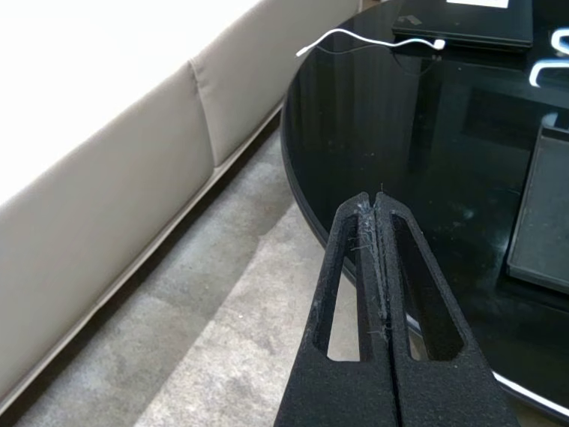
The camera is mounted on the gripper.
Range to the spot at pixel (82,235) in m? 0.763
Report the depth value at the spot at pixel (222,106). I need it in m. 1.024
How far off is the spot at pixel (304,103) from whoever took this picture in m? 0.682
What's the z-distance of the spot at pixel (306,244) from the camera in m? 1.096
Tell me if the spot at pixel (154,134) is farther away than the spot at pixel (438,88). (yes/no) yes
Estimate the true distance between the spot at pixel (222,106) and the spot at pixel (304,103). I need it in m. 0.380
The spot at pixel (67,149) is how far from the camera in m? 0.700
